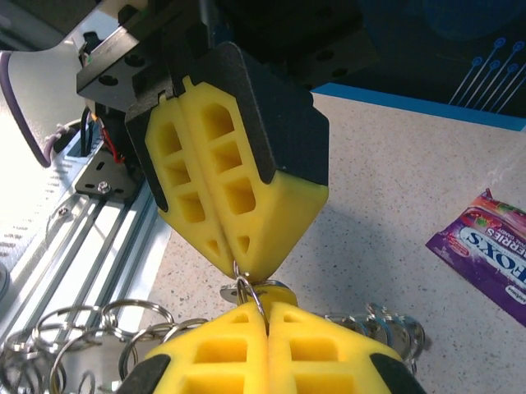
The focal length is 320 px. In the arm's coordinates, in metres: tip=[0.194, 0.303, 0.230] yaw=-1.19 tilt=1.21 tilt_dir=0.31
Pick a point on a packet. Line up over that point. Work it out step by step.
Packet: at (482, 244)
Going straight down, the gripper lands: below the picture
Error right in the picture ≈ 0.300 m
Error up in the picture ≈ 0.185 m
Picture right, in the arm's axes = (cos(yaw), sin(yaw)) = (cos(-1.19), sin(-1.19)) = (0.372, -0.928)
Picture up, in the arm's axes = (-sin(yaw), cos(yaw)) = (0.928, 0.372)
Move = error right × picture right + error up × picture up = 0.300 × (0.372, -0.928) + 0.185 × (0.928, 0.372) = (0.283, -0.210) m
Goal = tip + move = (0.194, 0.303) + (0.283, -0.210) = (0.477, 0.093) m
Length of the move = √(0.283² + (-0.210)²) = 0.352 m
Lined up already (within 0.02 m)? 0.352 ≥ 0.02, so no
